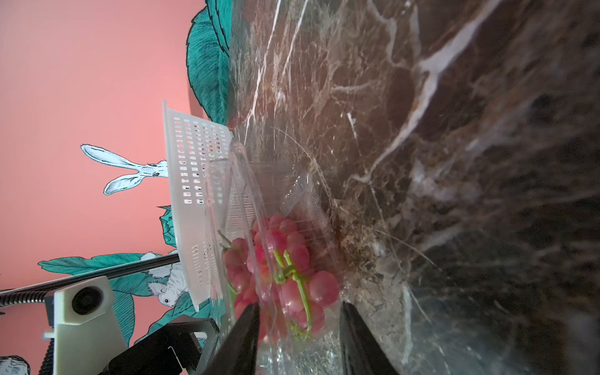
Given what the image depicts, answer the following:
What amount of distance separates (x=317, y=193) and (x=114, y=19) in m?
0.388

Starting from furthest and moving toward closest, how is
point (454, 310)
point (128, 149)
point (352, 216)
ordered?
1. point (128, 149)
2. point (352, 216)
3. point (454, 310)

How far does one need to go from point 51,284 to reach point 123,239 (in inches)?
12.03

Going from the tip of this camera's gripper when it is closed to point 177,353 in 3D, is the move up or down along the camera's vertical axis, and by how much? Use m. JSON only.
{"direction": "down", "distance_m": 0.092}

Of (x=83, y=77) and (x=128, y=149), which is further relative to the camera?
(x=128, y=149)

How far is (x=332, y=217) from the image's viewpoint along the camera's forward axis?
14.8cm

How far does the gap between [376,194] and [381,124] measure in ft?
0.107

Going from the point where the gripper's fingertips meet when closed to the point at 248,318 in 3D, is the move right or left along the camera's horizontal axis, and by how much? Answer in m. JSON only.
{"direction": "left", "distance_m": 0.019}

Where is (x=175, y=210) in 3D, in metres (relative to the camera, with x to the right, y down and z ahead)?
(-0.138, 0.019, 0.239)

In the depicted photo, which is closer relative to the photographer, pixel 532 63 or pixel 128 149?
pixel 532 63

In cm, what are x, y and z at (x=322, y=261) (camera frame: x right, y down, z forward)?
(2.1, 5.0, 16.6)

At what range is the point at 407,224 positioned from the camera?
0.096m

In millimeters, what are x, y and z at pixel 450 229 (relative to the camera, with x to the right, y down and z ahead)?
(59, 13, 80)

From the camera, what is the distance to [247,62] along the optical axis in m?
0.267

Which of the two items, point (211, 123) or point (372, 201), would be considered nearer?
point (372, 201)

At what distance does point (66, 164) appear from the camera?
447mm

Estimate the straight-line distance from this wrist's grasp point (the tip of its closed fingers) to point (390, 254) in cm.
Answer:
5.3

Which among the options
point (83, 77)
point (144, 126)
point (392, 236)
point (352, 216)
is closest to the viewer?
point (392, 236)

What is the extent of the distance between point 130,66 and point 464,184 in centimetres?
47.8

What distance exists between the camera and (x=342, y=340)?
0.295 ft

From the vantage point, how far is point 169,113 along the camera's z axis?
335 millimetres

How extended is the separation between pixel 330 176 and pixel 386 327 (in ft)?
0.289

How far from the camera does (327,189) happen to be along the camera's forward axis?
14.8 cm

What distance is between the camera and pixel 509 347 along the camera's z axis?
0.068 meters

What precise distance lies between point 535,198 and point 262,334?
14.3 cm

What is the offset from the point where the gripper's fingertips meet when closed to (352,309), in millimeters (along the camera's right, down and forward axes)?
(22, -6, -9)

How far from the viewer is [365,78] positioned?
0.106m
